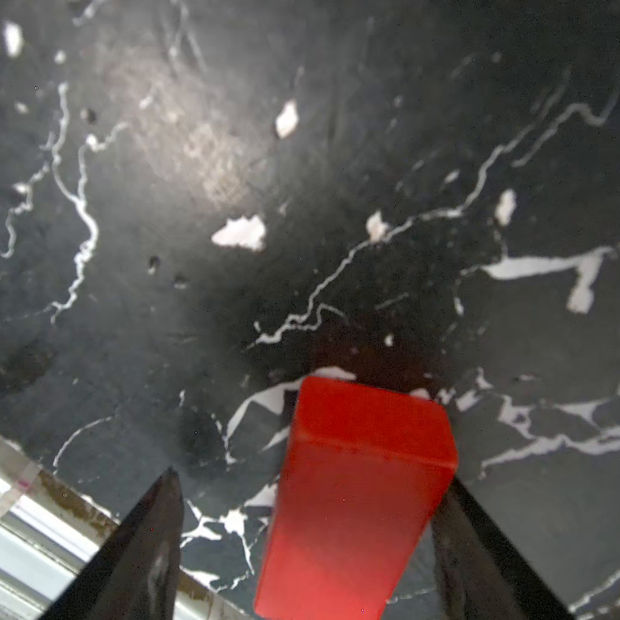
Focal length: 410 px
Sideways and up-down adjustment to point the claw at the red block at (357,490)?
right 0.9 centimetres; up 1.8 centimetres
